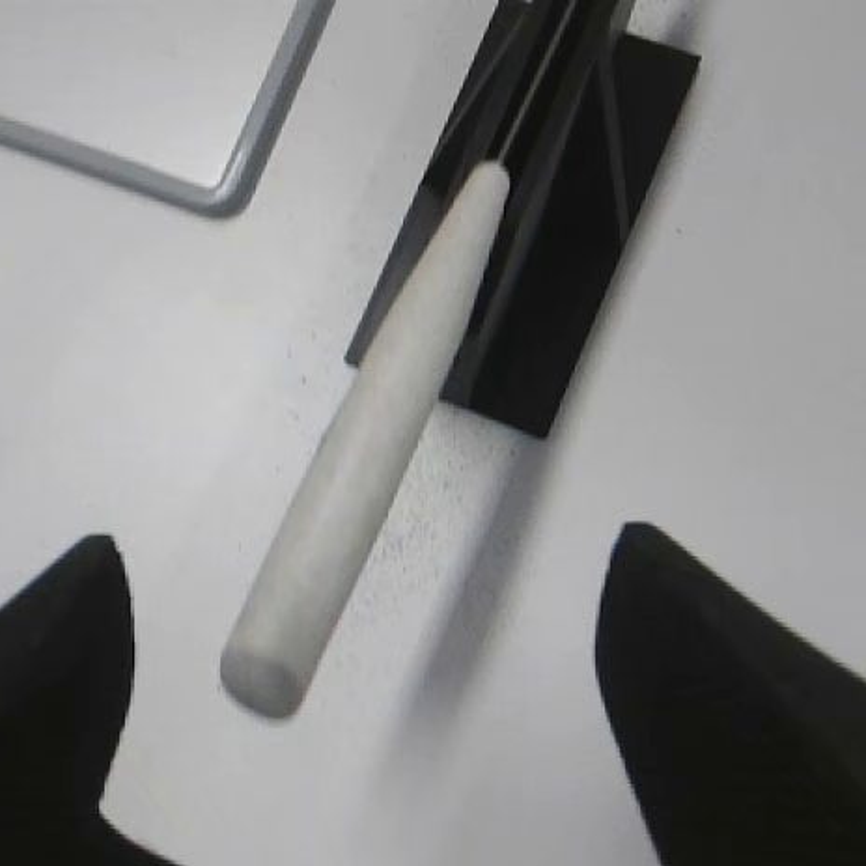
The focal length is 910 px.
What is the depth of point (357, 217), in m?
0.346
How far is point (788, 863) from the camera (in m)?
0.073
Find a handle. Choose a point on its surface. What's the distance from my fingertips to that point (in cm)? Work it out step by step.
Where the fingertips would meet: pixel (368, 605), depth ~ 12.1 cm
Handle: pixel (342, 502), depth ~ 18.0 cm
Forward = object depth - fingertip depth = 18.0 - 12.1 = 5.9 cm
Right of the fingertips ~ -0.6 cm
Down from the fingertips ~ -0.8 cm
Distance = sqrt(forward**2 + right**2 + down**2) = sqrt(5.9**2 + (-0.6)**2 + (-0.8)**2) = 6.0 cm
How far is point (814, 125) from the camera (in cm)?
33.6
